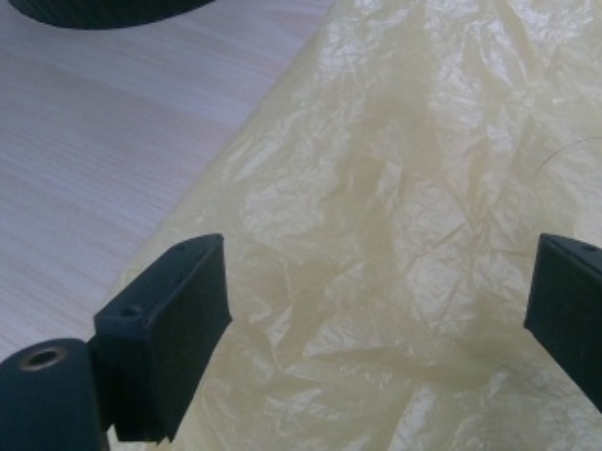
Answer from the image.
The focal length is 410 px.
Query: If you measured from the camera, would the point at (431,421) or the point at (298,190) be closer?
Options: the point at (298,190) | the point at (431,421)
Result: the point at (431,421)
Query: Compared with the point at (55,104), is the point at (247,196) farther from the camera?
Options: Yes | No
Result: No
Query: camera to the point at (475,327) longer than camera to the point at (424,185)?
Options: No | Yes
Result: No
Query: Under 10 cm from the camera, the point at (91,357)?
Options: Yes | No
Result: Yes
